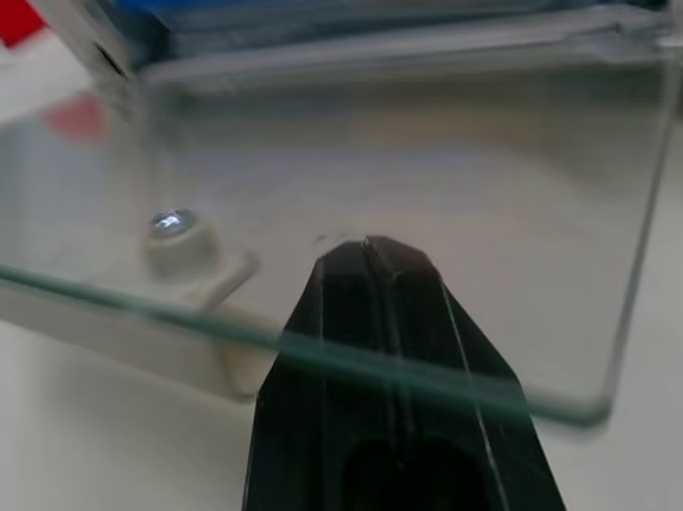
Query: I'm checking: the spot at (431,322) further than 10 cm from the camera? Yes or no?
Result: no
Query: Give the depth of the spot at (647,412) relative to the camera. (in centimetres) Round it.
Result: 12 cm
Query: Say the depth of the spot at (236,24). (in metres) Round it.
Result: 0.25 m
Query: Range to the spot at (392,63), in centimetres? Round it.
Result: 21 cm
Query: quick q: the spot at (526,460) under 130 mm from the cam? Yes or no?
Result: yes
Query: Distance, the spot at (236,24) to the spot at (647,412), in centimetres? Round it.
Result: 23 cm
